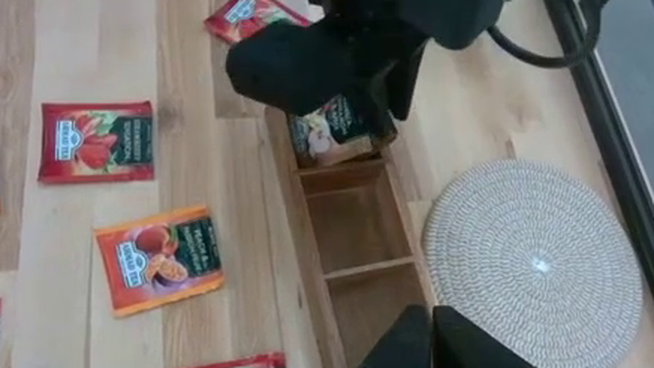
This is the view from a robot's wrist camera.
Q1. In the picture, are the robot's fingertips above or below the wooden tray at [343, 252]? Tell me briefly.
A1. The robot's fingertips appear below the wooden tray at [343, 252] in the picture.

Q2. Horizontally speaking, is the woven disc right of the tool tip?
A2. Yes.

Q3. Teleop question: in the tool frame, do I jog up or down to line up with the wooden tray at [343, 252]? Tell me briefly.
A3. Move the gripper down.

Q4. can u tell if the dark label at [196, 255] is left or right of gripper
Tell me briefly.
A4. Left, I think.

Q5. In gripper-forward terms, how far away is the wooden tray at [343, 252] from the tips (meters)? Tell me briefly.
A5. About 0.244 m, forward only.

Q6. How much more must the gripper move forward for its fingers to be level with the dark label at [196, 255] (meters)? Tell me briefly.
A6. 0.222 m ahead.

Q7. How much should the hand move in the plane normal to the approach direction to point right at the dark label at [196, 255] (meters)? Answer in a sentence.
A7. Move the gripper 0.142 m to the left and 0.076 m down.

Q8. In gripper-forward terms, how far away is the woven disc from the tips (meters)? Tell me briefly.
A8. Roughly 0.272 m ahead of the tips.

